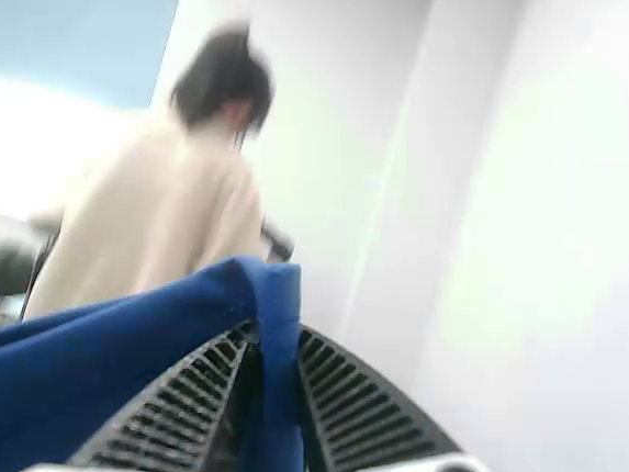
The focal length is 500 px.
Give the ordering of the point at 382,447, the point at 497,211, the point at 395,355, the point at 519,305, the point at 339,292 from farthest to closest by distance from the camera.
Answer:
the point at 339,292
the point at 395,355
the point at 497,211
the point at 519,305
the point at 382,447

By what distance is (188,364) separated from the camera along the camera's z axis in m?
0.11

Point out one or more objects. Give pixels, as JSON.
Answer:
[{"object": "blue shirt", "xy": [104, 389]}]

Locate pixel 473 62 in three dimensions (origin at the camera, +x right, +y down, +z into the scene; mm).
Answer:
(465, -509, 1477)

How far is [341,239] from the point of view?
5.741 ft

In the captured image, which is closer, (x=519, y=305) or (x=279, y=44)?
(x=519, y=305)

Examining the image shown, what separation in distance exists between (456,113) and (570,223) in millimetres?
643

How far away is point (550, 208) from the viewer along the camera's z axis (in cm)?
102.3

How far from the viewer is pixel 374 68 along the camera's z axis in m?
1.81

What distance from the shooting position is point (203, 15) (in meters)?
1.88

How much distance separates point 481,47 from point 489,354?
0.89m

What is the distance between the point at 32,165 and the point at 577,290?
86.30 inches

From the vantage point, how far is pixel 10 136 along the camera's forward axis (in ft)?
7.25

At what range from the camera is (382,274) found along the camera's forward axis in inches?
60.01

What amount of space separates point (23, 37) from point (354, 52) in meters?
1.54

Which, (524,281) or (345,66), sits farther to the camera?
(345,66)

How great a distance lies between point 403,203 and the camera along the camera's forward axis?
5.050 ft

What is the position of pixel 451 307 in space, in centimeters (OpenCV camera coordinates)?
(34.5, 18.1, 126.0)
